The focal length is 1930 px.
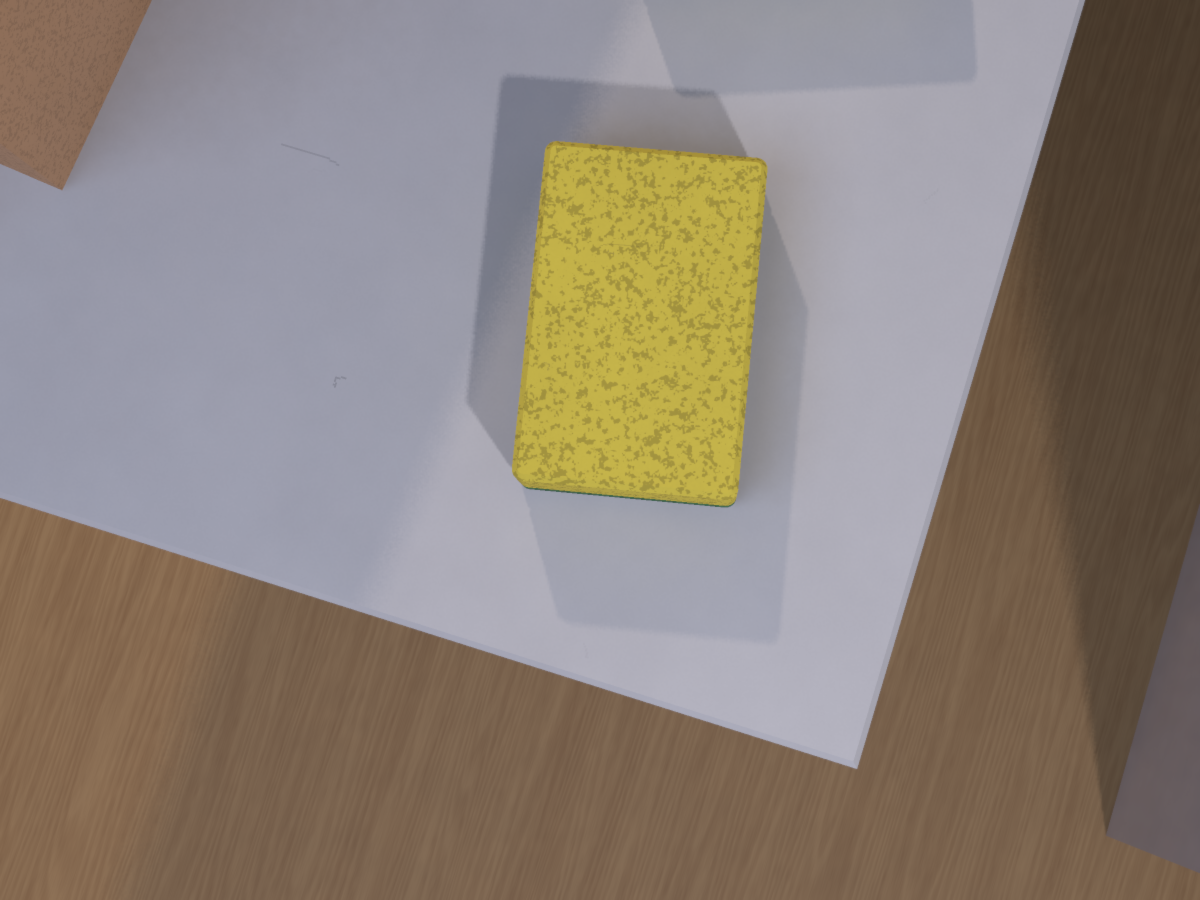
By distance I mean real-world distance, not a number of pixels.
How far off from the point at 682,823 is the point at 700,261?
34.43 inches

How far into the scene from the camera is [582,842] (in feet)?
4.64

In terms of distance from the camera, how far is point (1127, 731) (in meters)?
1.41

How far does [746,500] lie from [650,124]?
130 mm

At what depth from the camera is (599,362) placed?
1.979 feet

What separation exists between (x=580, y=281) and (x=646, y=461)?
61 mm

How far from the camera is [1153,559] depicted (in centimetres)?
141.8

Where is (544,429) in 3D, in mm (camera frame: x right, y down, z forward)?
(-17, -6, 602)

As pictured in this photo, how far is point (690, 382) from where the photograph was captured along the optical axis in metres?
0.60

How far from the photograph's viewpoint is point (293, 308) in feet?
2.11

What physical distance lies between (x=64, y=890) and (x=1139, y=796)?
0.78m

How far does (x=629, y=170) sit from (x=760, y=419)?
0.301 feet

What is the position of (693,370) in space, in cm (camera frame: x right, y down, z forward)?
(2.9, -2.5, 60.1)

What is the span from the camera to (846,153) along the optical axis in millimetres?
639

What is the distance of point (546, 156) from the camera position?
61.3 cm

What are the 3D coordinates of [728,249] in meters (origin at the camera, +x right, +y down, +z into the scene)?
(0.040, -0.063, 0.605)

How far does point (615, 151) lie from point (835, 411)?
111mm

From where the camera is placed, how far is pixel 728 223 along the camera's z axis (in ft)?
1.99
